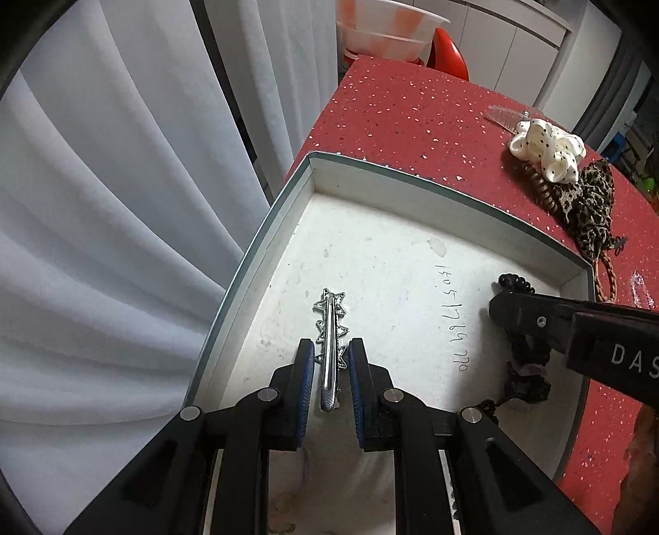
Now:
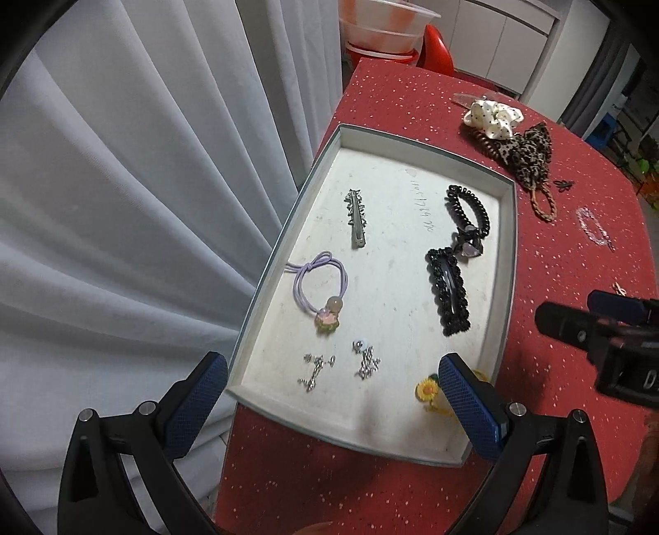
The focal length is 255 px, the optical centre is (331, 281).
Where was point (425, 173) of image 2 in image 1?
[460, 247]
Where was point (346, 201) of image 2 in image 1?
[316, 311]
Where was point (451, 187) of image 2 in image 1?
[504, 279]
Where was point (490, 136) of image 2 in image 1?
[551, 178]
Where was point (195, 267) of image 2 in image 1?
[132, 348]
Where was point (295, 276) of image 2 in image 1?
hidden
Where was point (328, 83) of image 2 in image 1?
[320, 93]
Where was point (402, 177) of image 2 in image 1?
[421, 259]
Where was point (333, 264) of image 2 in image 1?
hidden
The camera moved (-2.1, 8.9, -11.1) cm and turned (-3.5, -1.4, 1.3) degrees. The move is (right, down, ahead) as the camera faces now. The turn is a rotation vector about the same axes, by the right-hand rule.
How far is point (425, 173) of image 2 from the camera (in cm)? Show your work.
Same point in image 1: (460, 247)
Lens distortion: too large to triangulate
Depth by eye ≈ 25.2 cm
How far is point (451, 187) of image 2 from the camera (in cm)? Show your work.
Same point in image 1: (504, 279)
Lens distortion: too large to triangulate
Depth by eye ≈ 23.8 cm
